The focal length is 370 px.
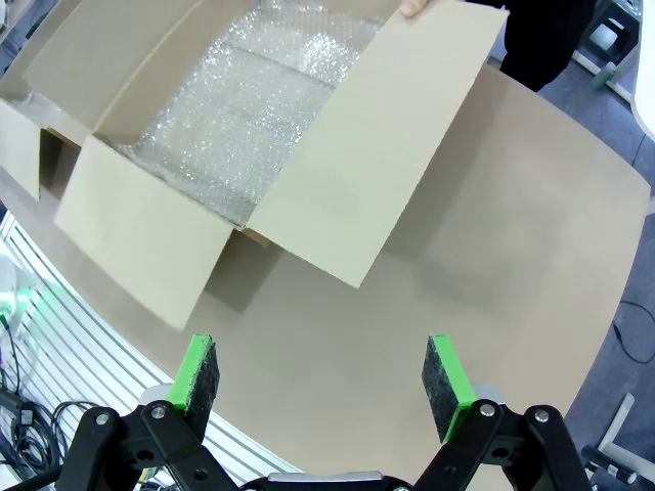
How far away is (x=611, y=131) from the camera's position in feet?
4.200

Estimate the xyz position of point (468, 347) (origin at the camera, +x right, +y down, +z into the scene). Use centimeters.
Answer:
(16.5, 11.2, 40.6)

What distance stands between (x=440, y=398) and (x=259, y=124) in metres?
0.432

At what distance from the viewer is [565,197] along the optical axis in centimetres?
42.3

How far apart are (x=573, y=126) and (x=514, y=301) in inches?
10.95

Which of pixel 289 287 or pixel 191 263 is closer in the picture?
pixel 191 263

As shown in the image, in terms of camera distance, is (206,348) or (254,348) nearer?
(206,348)

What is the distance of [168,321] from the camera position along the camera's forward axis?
0.396m

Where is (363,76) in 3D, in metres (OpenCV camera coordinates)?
(0.038, -0.187, 0.361)

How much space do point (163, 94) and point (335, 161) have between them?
0.299 metres

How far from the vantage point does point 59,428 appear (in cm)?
55.8

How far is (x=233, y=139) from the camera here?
0.465 m

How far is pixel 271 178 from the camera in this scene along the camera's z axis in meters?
0.450

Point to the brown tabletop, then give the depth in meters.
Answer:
(461,297), 0.416 meters

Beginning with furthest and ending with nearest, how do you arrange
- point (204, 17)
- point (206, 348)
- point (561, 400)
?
point (204, 17)
point (561, 400)
point (206, 348)

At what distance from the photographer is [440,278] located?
1.380 ft

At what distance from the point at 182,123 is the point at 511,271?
48.0cm

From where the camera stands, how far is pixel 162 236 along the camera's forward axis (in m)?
0.361
